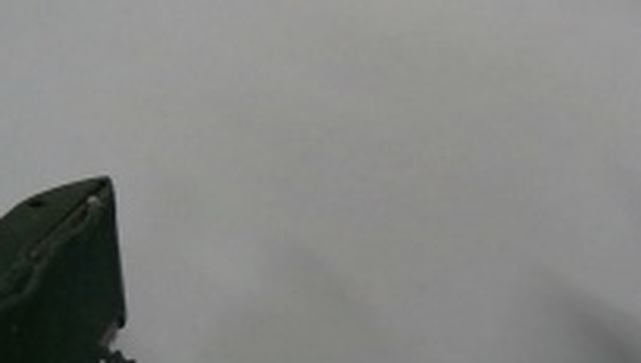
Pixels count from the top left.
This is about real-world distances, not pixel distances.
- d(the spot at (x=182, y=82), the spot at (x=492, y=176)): 70 mm.
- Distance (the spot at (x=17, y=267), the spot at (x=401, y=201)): 77 mm.
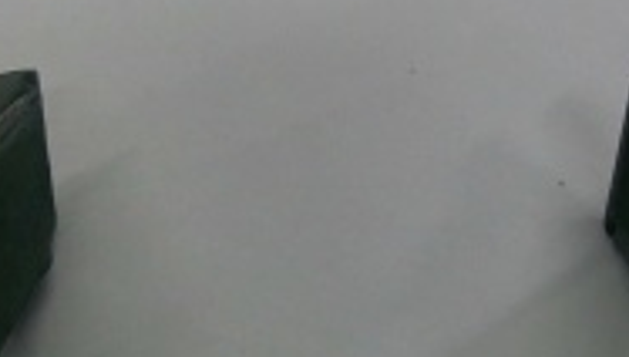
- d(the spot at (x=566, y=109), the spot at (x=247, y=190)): 52 mm.
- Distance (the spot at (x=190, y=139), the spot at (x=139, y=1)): 31 mm.
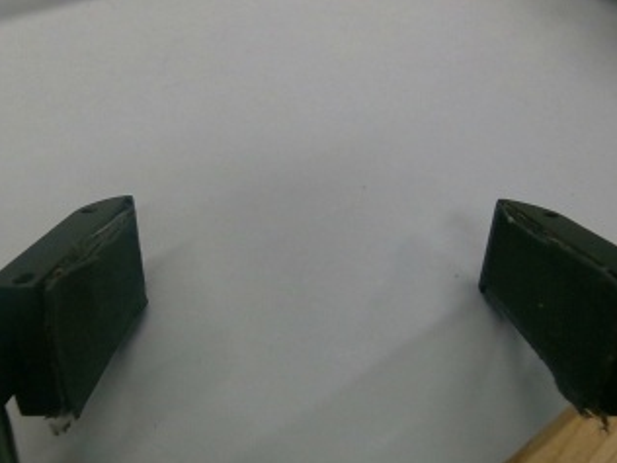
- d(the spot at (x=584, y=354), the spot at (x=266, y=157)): 91 mm.
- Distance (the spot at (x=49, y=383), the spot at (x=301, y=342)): 52 mm.
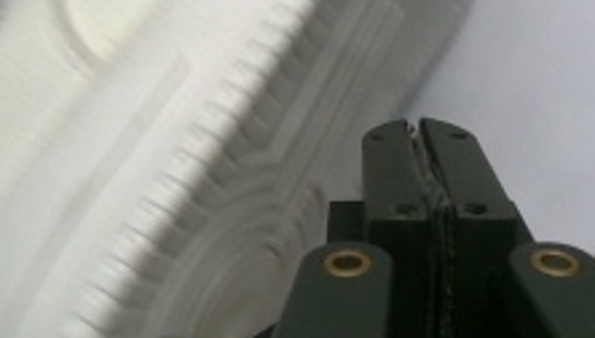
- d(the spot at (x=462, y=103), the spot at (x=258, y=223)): 107 mm.
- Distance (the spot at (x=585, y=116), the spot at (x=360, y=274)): 157 mm.
